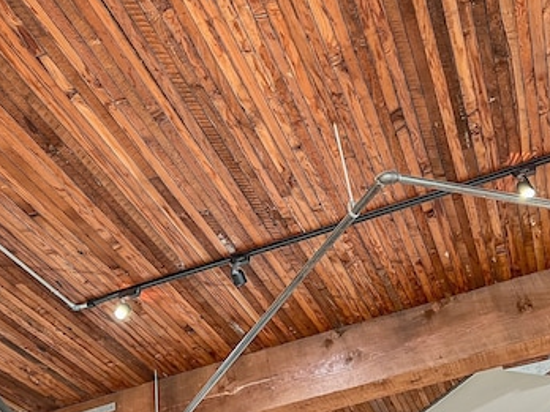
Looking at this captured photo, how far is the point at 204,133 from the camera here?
125 inches

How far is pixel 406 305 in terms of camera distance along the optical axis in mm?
4574

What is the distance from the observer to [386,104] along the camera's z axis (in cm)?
321

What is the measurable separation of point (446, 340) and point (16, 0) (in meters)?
3.14

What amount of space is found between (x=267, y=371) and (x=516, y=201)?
219cm

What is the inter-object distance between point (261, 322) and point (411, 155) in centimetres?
111

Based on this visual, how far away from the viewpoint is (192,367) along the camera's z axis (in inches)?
193

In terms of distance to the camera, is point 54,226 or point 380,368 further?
point 380,368

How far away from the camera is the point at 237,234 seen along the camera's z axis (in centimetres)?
380

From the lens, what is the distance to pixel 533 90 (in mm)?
3264

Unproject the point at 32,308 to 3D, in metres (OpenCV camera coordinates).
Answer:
(-1.43, 0.61, 4.12)

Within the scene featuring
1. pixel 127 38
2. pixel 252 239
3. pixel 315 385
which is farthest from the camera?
pixel 315 385

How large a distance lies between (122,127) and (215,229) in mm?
889

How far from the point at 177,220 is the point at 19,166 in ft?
2.78

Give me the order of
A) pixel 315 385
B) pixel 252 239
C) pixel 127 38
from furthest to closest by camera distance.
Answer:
1. pixel 315 385
2. pixel 252 239
3. pixel 127 38

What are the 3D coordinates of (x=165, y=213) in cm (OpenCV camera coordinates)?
(-56, 4, 358)

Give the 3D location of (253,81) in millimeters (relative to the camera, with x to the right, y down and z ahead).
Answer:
(-91, -522, 2981)

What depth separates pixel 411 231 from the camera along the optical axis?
157 inches

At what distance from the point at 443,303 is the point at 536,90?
1.69 metres

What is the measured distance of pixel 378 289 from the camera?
4.39 m

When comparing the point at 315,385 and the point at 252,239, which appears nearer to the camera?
the point at 252,239

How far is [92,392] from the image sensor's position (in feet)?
16.8

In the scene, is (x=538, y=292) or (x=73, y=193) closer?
(x=73, y=193)
